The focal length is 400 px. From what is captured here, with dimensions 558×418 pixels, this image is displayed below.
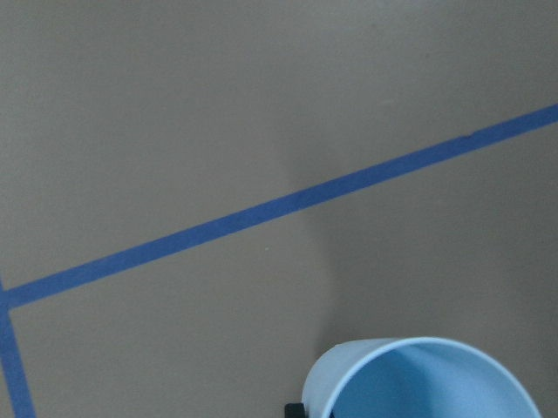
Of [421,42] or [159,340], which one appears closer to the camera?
[159,340]

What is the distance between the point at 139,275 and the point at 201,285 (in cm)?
3.4

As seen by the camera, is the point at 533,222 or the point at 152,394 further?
the point at 533,222

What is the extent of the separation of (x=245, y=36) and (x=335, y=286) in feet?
0.492

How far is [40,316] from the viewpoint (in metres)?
0.210

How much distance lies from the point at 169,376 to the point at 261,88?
164mm

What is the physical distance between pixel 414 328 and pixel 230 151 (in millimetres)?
140

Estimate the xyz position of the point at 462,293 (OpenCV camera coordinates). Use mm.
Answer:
(101, 46, 224)

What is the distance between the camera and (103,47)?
0.226m

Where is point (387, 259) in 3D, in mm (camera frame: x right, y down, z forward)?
(60, 27, 223)

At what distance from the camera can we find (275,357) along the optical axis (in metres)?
0.215

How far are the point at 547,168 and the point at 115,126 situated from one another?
24.7 centimetres

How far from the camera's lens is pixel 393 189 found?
0.227 metres

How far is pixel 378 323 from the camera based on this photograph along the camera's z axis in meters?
0.219

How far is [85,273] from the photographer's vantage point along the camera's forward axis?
0.701ft

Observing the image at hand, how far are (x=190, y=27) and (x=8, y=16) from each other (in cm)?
10.1

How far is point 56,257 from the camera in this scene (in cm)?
21.4

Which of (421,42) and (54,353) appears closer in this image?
(54,353)

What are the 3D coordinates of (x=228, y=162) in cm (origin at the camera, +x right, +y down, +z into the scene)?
(-2.8, -2.7, 22.4)

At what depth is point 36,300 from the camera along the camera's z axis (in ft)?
0.692

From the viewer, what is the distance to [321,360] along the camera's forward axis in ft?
0.682
